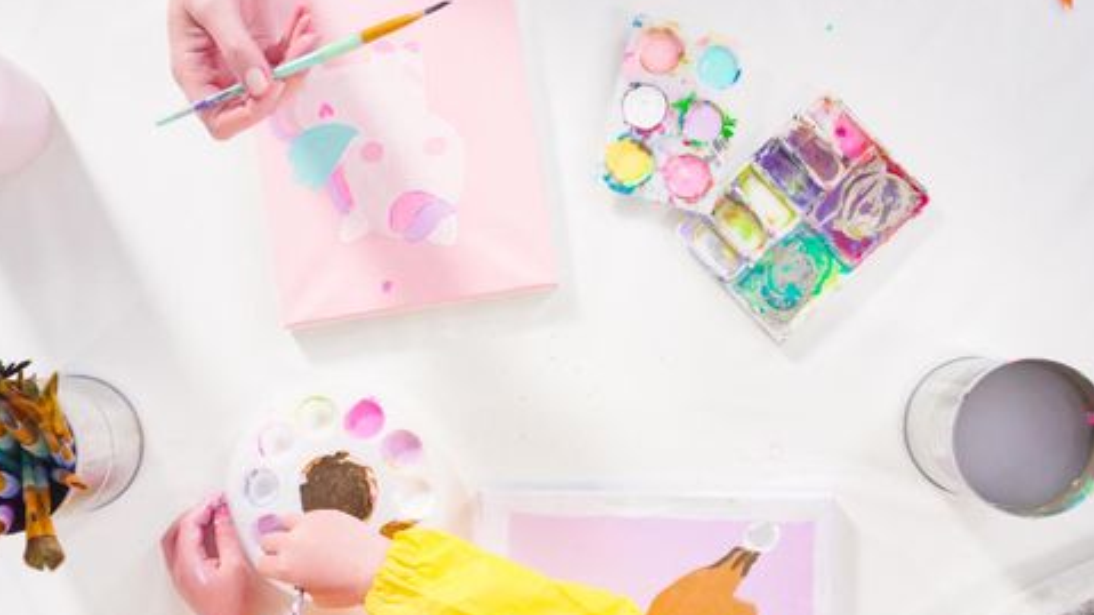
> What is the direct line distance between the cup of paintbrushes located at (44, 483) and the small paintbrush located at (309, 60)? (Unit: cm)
Going straight from the cup of paintbrushes located at (44, 483) to the small paintbrush located at (309, 60) covers 28.2 cm.
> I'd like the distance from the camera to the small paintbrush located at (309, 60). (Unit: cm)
The estimated depth of the small paintbrush located at (309, 60) from the camera is 67.6 cm.
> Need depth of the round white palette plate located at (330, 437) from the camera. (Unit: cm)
The round white palette plate located at (330, 437) appears at a camera distance of 77.1 cm.
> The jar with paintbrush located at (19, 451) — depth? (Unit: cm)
The jar with paintbrush located at (19, 451) appears at a camera distance of 68.0 cm.
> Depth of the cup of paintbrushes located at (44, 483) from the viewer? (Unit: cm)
The cup of paintbrushes located at (44, 483) appears at a camera distance of 68.5 cm.
